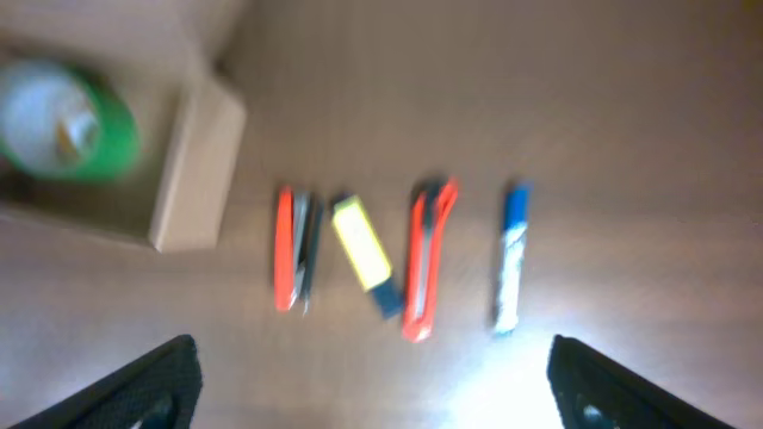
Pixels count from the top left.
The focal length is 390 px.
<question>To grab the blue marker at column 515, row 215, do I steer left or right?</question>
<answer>right</answer>
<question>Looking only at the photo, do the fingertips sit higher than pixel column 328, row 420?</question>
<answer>yes</answer>
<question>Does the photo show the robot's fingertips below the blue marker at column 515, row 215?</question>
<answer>yes</answer>
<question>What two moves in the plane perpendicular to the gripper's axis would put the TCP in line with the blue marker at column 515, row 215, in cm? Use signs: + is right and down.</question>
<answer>(12.6, 8.0)</answer>
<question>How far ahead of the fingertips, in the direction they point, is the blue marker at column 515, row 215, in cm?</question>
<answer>25.5</answer>
